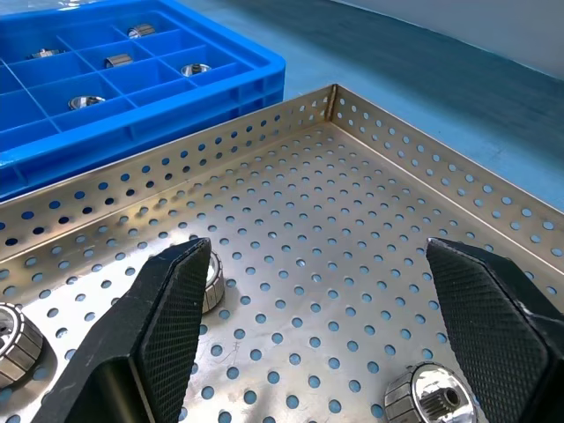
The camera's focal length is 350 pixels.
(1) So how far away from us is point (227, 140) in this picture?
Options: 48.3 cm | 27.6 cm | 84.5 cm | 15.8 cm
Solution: 27.6 cm
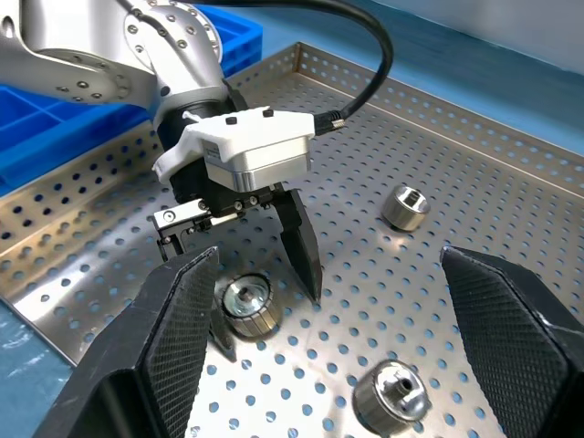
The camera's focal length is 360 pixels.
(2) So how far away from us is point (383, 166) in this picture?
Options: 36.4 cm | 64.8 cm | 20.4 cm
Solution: 36.4 cm
